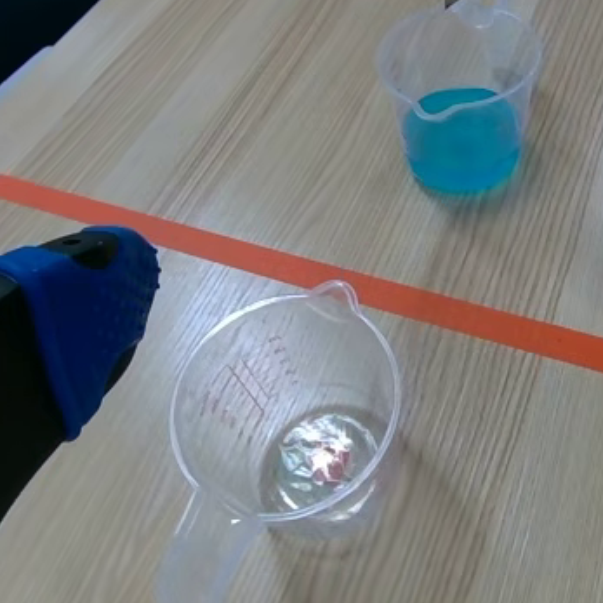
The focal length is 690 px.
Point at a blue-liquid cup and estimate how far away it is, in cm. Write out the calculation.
Location: (459, 66)
Edges: (443, 11), (500, 181)
Apparent size = √((500 - 443)² + (181 - 11)²) = 179 px
Actual size ≈ 11.1 cm
Depth = focal length · actual size / apparent size = 690 · 11.1 / 179 = 42.8 cm
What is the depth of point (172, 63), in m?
0.568
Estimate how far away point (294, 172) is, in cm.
46.8
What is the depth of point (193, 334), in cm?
39.9
